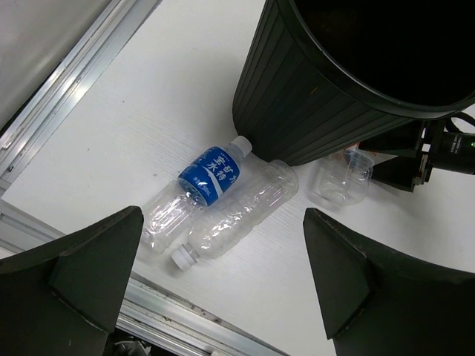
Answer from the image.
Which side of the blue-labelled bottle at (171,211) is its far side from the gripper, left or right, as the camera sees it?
Left
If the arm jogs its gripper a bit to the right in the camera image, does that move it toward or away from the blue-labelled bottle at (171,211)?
Away from
